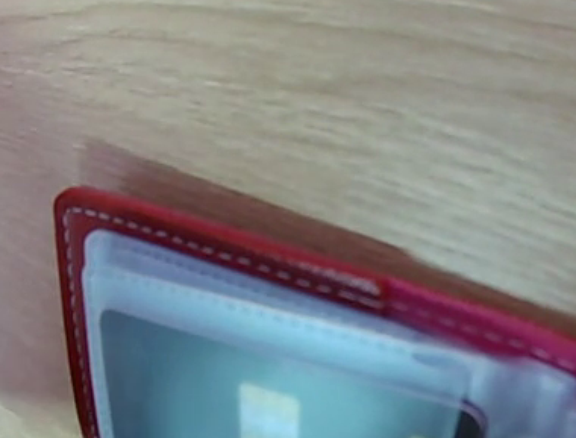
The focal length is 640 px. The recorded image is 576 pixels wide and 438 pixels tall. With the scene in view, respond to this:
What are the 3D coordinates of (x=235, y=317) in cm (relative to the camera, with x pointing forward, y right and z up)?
(8.1, -0.7, -1.2)

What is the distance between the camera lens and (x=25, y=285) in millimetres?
130

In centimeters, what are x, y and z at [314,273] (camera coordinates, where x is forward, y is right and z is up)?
(7.7, 0.3, -0.7)

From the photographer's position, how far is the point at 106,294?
0.094 meters

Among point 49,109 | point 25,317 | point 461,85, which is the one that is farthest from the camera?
point 25,317

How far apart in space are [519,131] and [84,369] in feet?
0.273

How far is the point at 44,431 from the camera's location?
0.143 metres

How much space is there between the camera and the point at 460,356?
6.6 cm

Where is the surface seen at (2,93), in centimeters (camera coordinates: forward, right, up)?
(12.0, -6.1, 2.8)

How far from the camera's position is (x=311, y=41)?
0.248 feet

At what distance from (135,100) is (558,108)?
6.2cm

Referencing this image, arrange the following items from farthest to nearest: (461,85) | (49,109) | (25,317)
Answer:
(25,317), (49,109), (461,85)

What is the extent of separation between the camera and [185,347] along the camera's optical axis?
3.41 inches

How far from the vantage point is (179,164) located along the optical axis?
3.65 inches

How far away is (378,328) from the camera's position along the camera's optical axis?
0.072m

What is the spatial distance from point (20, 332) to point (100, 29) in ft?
0.242

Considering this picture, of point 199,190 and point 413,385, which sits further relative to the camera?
point 199,190

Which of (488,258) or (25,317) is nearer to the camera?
(488,258)

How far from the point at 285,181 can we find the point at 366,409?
0.030 meters

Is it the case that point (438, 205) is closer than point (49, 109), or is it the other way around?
point (438, 205)

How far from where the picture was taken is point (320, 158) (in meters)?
0.078
